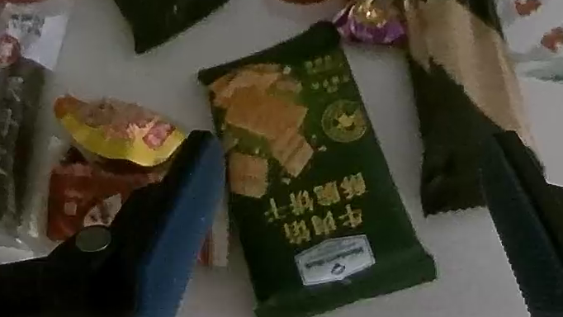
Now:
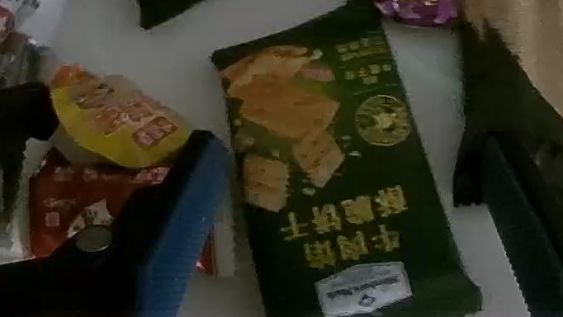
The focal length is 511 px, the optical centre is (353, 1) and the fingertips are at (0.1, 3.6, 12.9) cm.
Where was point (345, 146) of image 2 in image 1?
[314, 143]
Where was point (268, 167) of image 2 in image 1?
[251, 162]
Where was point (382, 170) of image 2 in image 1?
[345, 161]
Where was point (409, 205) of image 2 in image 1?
[368, 189]
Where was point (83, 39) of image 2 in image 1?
[83, 64]
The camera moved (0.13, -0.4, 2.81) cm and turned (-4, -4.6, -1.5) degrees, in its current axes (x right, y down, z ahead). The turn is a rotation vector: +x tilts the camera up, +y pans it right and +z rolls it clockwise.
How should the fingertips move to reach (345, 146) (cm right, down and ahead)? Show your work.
In image 1: (314, 143)
Lens distortion: small
Corrected for the turn = (314, 143) rotated by (4, 4.6, 1.5) degrees = (352, 104)
Shift in y = 104 − 146 = -42 px
Pixels from centre = 104 − 1 = 103 px
Depth = (focal length × move down − pixels from centre × move ahead) ÷ shift = (511 × (-0.4) − 103 × 2.81) ÷ (-42) = (-204.4 − 289.43) ÷ (-42) = -493.83 ÷ (-42) = 11.8 cm
Right of the camera = (x − centre x) × depth ÷ focal length = (345 − 353) × 11.8 ÷ 511 = -0.2 cm
Down from the camera = (y − centre y) × depth ÷ focal length = (146 − 1) × 11.8 ÷ 511 = 3.3 cm
Offset = (right, down, depth) − fingertips = (-0.2, 3.3, 11.8) − (0.1, 3.6, 12.9) = (-0.3, -0.3, -1.1) cm
If I closed now, would that point be between the fingertips? yes
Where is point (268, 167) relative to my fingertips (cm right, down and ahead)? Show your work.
In image 1: (251, 162)
Lens distortion: small
Corrected for the turn = (251, 162) rotated by (4, 4.6, 1.5) degrees = (291, 120)
Shift in y = 120 − 167 = -47 px
Pixels from centre = 120 − 1 = 119 px
Depth = (focal length × move down − pixels from centre × move ahead) ÷ shift = (511 × (-0.4) − 119 × 2.81) ÷ (-47) = (-204.4 − 334.39) ÷ (-47) = -538.79 ÷ (-47) = 11.5 cm
Right of the camera ≈ -2.0 cm
Down from the camera ≈ 3.9 cm
Offset = (right, down, depth) − fingertips = (-2.0, 3.9, 11.5) − (0.1, 3.6, 12.9) = (-2.1, 0.3, -1.4) cm
If I closed now, would that point be between the fingertips? maybe
